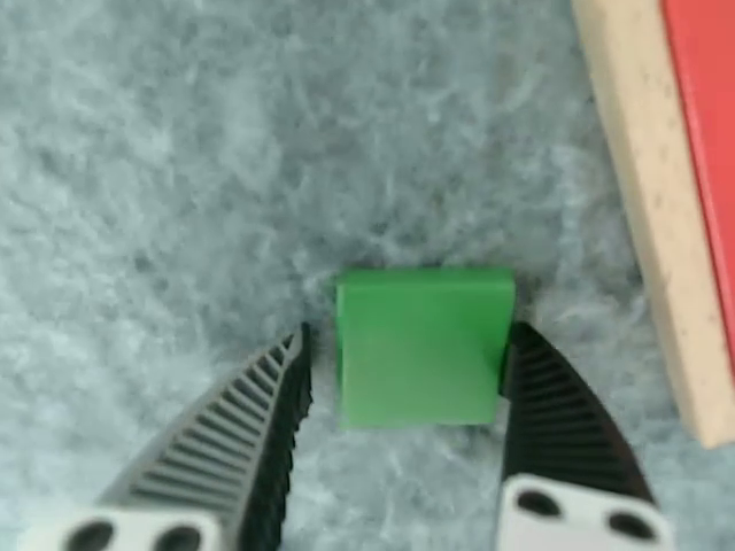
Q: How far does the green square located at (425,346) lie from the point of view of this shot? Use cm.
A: Along the camera's viewing axis, the green square located at (425,346) is 10.6 centimetres out.
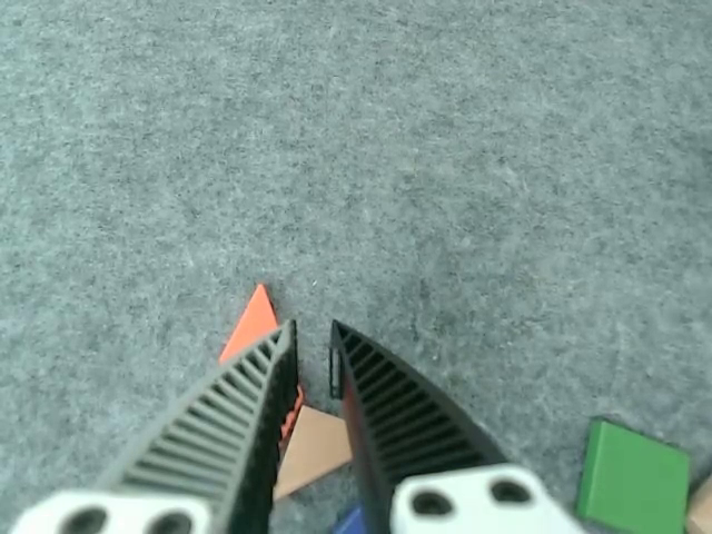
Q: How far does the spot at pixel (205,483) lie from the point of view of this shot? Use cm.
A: Along the camera's viewing axis, the spot at pixel (205,483) is 7.6 centimetres out.
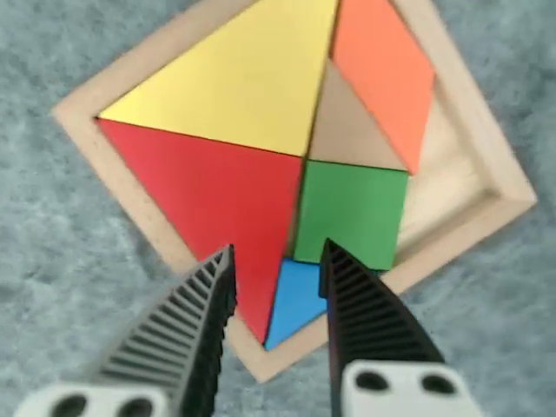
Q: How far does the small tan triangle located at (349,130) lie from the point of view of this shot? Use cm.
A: Along the camera's viewing axis, the small tan triangle located at (349,130) is 13.4 centimetres out.
